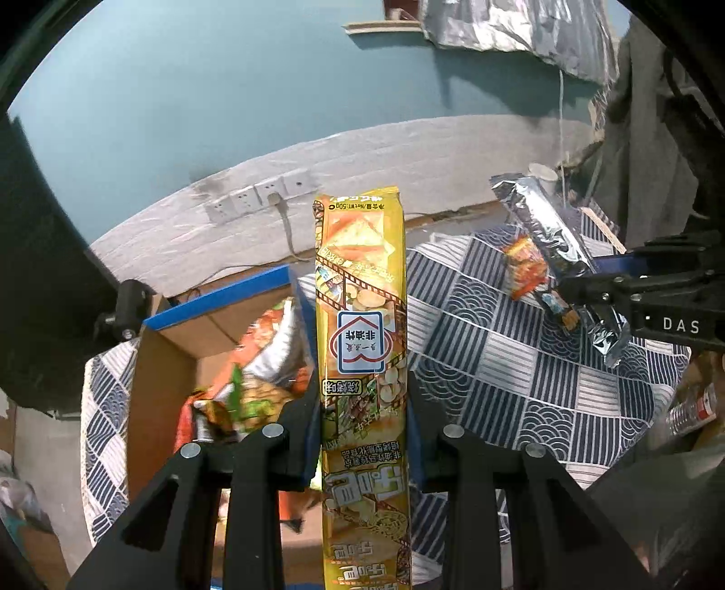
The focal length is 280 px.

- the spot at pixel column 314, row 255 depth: 98.3 centimeters
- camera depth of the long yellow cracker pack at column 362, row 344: 10.3 centimeters
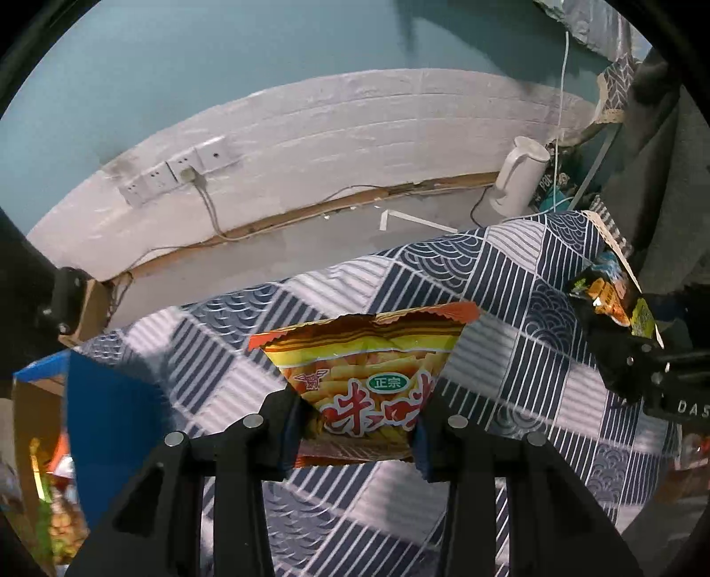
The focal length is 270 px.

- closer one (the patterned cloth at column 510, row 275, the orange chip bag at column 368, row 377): The orange chip bag
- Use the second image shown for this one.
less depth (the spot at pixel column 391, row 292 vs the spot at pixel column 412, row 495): The spot at pixel column 412, row 495
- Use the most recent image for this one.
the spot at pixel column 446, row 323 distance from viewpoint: 8.7 centimeters
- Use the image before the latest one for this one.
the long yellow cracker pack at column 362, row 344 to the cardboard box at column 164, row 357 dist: 33.8 centimeters
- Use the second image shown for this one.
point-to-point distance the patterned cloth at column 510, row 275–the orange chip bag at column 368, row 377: 24.1 centimeters
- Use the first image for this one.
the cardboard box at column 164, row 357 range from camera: 30.3 centimeters
